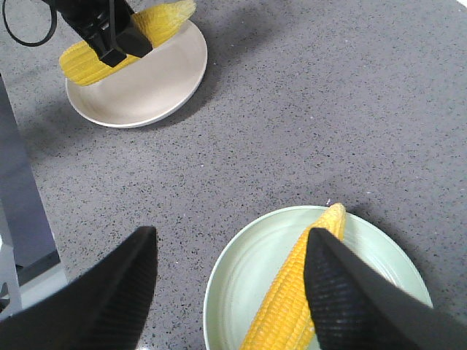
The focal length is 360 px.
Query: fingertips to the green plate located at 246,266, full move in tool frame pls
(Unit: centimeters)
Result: Shift 1.5 centimeters to the right, 15.1 centimeters down and 19.1 centimeters forward.
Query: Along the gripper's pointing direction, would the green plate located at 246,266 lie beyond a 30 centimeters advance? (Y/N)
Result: N
